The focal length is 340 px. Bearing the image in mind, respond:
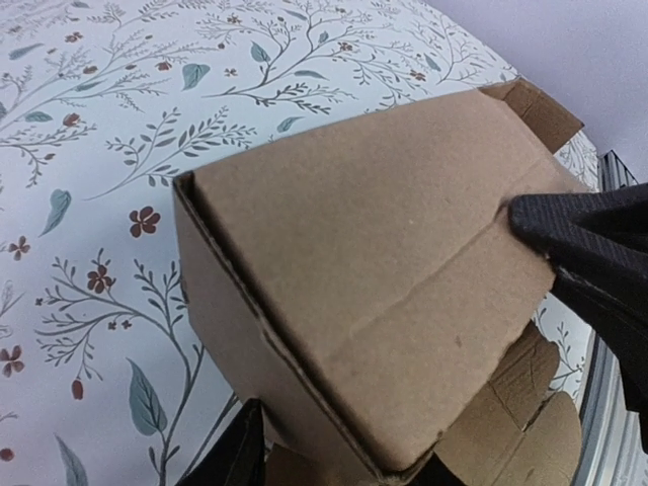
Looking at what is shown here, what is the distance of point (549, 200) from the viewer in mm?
74

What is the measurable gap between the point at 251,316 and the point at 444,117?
74mm

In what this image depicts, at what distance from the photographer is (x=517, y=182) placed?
3.40 inches

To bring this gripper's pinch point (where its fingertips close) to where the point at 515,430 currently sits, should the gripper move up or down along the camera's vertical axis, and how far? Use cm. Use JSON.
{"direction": "down", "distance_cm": 5.4}

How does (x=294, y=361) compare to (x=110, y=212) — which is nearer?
(x=294, y=361)

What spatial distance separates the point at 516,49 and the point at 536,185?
529 millimetres

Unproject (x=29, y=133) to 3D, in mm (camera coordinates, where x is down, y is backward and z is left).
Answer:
(-64, -152, 177)

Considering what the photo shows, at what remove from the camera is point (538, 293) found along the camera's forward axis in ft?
0.200

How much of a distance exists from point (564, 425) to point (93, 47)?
1.394 feet

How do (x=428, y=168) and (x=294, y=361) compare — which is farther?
(x=428, y=168)

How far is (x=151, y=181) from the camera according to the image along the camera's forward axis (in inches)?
6.44

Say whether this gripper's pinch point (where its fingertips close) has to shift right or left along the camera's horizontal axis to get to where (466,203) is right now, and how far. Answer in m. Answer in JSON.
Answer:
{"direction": "right", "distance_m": 0.032}

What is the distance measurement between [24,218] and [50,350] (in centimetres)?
7.1

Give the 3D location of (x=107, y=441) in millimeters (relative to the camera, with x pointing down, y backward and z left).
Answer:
(81, -103, 85)

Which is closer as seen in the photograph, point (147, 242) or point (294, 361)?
point (294, 361)

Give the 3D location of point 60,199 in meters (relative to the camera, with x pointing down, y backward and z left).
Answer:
(-0.019, -0.142, 0.134)

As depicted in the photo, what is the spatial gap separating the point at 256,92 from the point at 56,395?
21.2cm

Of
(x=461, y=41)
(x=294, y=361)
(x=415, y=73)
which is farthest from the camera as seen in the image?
(x=461, y=41)

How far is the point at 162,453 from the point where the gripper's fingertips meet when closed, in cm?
7.3

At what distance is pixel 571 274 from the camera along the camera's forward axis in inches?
2.58

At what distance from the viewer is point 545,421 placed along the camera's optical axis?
0.156 m

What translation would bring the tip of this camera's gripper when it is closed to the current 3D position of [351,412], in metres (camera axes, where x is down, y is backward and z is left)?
(-0.029, 0.049, -0.004)

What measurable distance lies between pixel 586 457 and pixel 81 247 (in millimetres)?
338

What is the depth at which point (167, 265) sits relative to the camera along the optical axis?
147 millimetres

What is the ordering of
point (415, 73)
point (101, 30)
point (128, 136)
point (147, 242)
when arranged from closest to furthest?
point (147, 242) < point (128, 136) < point (101, 30) < point (415, 73)

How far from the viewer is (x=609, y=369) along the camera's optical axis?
205 mm

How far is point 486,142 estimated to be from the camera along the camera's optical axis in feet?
0.304
